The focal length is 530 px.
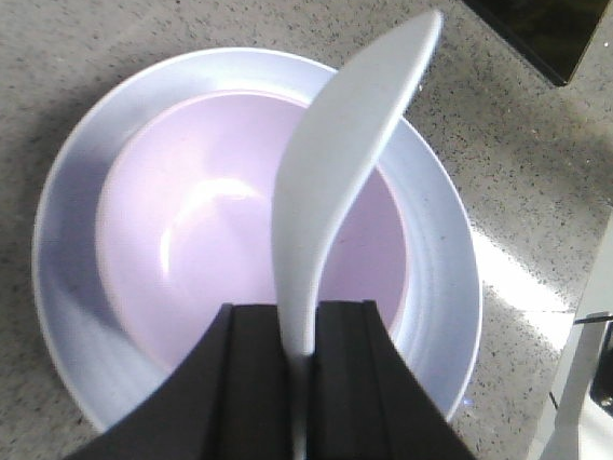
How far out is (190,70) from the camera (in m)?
0.265

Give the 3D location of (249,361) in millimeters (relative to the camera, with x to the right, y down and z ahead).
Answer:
(-10, 24, 97)

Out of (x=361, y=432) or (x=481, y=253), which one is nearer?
(x=361, y=432)

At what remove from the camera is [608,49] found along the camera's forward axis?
47.3 centimetres

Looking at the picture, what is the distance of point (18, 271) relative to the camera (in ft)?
0.767

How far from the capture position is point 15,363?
0.733ft

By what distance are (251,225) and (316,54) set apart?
5.30 inches

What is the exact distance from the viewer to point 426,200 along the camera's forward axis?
304mm

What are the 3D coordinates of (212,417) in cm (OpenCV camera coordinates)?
(-1.4, 2.7, 7.9)

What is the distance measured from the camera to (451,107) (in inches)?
14.62

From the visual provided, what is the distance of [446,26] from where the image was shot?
39.5cm

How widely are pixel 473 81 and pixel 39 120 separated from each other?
29.1 centimetres

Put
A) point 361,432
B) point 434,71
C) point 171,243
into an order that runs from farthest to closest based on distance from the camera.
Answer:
point 434,71 > point 171,243 > point 361,432

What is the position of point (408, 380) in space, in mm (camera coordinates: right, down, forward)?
(17, 25, 91)

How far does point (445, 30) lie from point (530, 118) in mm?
90

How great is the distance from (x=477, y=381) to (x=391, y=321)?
10.8 centimetres

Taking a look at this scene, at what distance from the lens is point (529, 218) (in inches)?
14.22

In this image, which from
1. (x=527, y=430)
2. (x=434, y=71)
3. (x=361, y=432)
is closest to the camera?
(x=361, y=432)

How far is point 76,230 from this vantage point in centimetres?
22.1

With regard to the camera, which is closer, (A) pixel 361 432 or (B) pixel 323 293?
(A) pixel 361 432

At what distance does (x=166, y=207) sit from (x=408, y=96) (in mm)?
166

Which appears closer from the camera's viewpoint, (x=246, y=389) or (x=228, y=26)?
(x=246, y=389)

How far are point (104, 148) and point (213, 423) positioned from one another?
0.583ft
